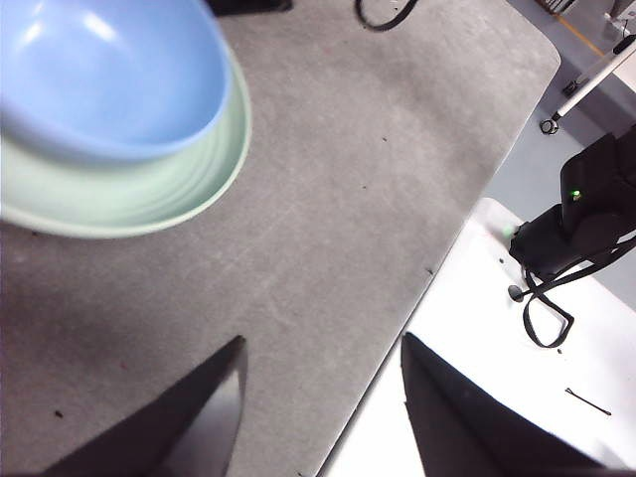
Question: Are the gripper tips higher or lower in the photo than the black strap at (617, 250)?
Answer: lower

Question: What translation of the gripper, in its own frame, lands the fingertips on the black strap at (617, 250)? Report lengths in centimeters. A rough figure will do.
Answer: 26 centimeters right, 8 centimeters down and 27 centimeters forward

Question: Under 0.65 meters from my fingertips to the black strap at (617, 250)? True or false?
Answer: true

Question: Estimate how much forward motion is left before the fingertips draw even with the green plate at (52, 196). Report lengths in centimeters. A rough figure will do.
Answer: 16 centimeters

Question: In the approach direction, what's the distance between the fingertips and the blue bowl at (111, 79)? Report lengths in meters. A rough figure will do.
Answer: 0.22 meters

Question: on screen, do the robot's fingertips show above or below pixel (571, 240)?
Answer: below

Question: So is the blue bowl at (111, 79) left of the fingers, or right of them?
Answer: left

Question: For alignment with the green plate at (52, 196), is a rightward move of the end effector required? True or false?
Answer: false

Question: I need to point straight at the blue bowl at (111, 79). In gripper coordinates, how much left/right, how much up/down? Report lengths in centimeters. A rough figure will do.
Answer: 15 centimeters left and 6 centimeters up

